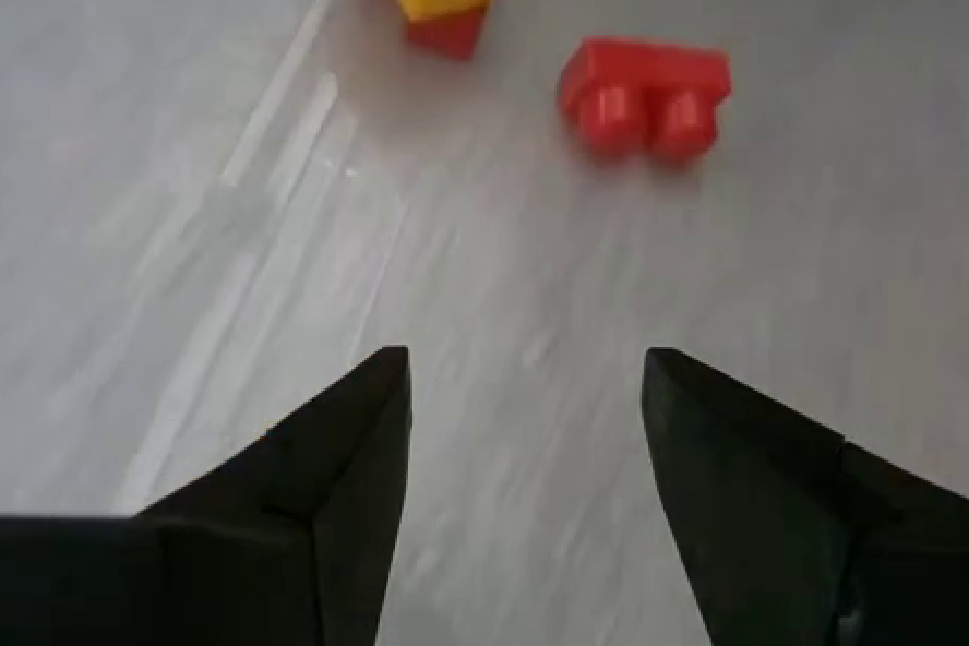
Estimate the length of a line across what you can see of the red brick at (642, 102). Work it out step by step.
Real span ≈ 6.3 cm
Endpoints: (560, 93), (716, 111)
Span in pixels = √((716 − 560)² + (111 − 93)²) = 157 px
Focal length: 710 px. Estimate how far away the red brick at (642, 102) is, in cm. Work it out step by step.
Distance = focal length × real span / span in pixels = 710 × 6.3 / 157 = 28.5 cm
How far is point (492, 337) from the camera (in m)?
0.25
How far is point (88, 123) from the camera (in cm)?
25.5
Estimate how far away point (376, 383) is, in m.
0.09
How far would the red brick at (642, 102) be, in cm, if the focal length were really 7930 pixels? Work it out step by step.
Distance = focal length × real span / span in pixels = 7930 × 6.3 / 157 = 318.2 cm
